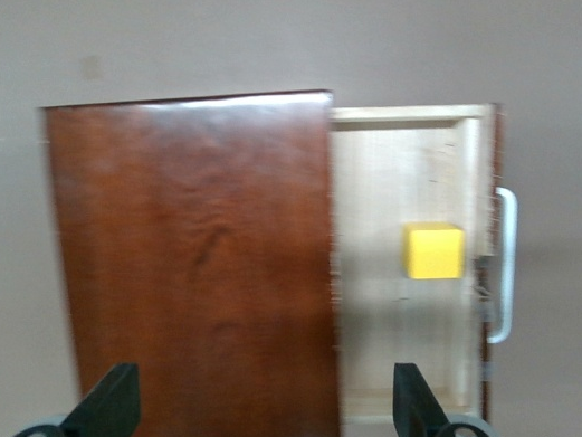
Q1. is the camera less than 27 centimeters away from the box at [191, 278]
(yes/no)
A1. No

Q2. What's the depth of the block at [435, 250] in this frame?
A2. Close to 42.1 centimeters.

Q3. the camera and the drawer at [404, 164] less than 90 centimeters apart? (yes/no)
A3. Yes

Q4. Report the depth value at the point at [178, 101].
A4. Maybe 37.4 centimeters.

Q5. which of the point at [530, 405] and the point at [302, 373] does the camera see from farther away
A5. The point at [530, 405] sits farther back.

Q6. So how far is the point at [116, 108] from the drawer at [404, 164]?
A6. ~28.6 centimeters

